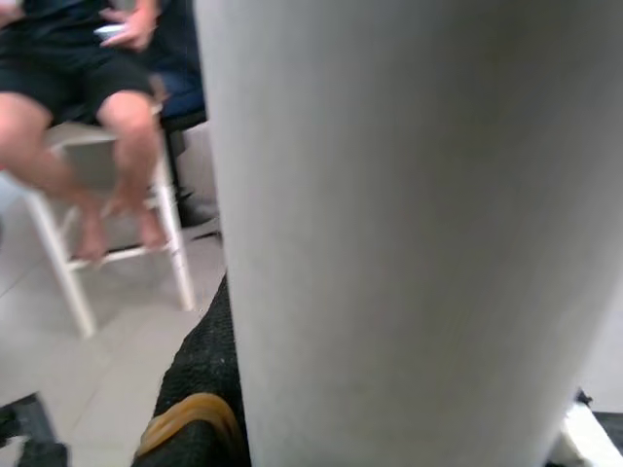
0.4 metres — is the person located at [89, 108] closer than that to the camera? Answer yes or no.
No.
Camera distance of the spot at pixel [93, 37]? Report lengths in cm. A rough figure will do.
89 centimetres.
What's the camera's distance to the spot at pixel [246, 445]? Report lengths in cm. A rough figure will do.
7 centimetres.
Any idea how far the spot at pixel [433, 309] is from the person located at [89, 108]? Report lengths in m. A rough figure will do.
1.05 metres.
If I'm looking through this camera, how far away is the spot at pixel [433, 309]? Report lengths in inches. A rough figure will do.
2 inches.
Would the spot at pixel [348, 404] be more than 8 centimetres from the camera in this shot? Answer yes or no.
No.
